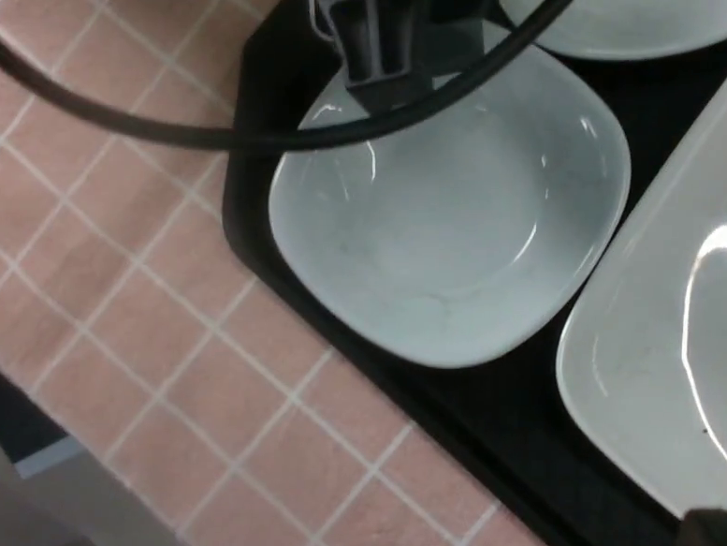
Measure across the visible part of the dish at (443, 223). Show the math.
Real size ≈ 13.4 cm
Edge pixels: (310, 291), (627, 152)
Size in the image = √((627 - 310)² + (291 - 152)²) = 346 px
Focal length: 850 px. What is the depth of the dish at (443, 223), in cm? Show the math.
Distance from the camera = focal length × real size / size in the image = 850 × 13.4 / 346 = 32.9 cm
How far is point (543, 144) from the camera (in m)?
0.340
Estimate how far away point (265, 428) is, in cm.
37.1
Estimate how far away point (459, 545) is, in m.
0.351
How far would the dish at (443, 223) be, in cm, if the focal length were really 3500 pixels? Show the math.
Distance from the camera = focal length × real size / size in the image = 3500 × 13.4 / 346 = 135.5 cm
